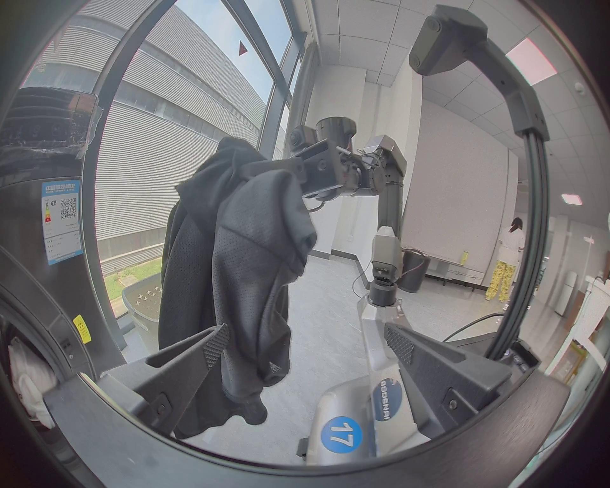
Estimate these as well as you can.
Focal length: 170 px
### From the camera's viewpoint, is point column 408, row 285 closer in than point column 263, row 124? (Y/N)
N

### Estimate how far from the lens point column 438, row 155 is. (in metres) A rough figure will do. Digits only.
1.7

### What's the extra depth of point column 320, row 242 beyond point column 419, row 254? (in metres) A rough figure will do. Digits only.
0.5

